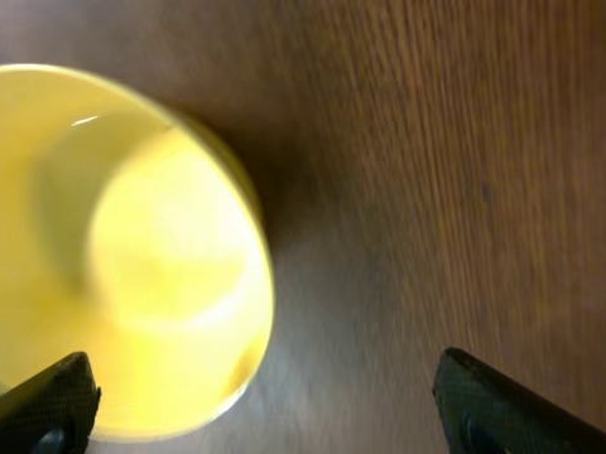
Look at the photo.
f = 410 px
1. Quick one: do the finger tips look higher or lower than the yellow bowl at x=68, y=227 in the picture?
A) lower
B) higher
A)
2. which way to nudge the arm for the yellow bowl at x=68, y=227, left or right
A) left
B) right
A)
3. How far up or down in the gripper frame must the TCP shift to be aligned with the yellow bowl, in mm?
3 mm up
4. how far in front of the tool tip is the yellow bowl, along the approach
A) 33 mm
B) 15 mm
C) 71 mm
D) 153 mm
C)
